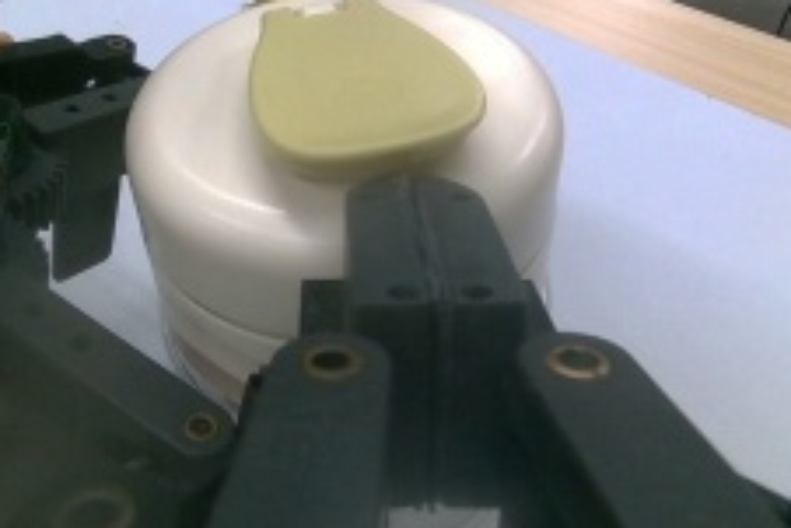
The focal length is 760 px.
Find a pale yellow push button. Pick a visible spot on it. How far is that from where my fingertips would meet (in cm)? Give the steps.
Where the fingertips would meet: at (398, 236), depth ≈ 11.2 cm
Pale yellow push button: at (369, 96), depth ≈ 10.4 cm
Forward = object depth − fingertip depth = 10.4 − 11.2 = -0.8 cm
Right of the fingertips ≈ -0.5 cm
Down from the fingertips ≈ -2.0 cm
Straight-line distance = √(forward² + right² + down²) = √((-0.8)² + (-0.5)² + (-2.0)²) = 2.2 cm
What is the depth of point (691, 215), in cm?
26.5
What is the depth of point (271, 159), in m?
0.11
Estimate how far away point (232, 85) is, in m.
0.12
